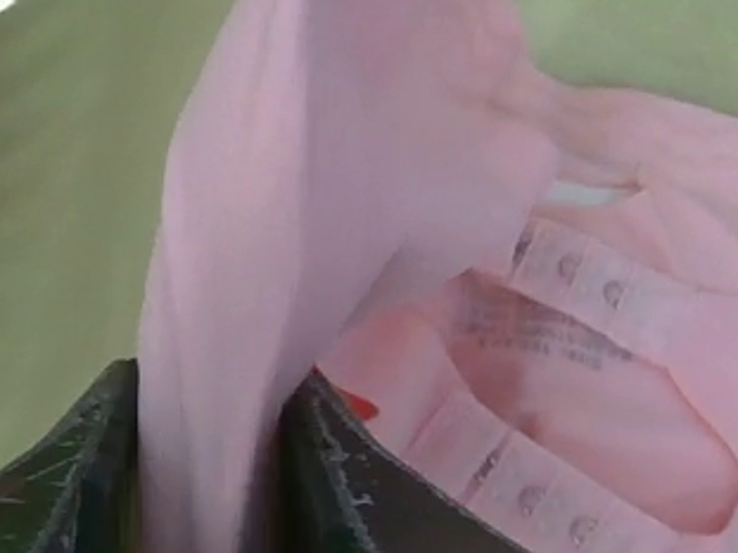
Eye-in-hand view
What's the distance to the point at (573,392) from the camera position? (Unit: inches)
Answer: Approximately 9.1 inches.
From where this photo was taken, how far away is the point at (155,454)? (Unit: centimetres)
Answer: Approximately 11.7 centimetres.
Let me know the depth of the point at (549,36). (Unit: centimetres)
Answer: Approximately 24.9 centimetres.
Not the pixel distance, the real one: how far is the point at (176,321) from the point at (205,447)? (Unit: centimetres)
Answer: Approximately 1.5 centimetres.
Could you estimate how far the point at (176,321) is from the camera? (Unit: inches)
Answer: Approximately 4.6 inches.
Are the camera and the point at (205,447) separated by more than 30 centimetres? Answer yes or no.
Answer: No.
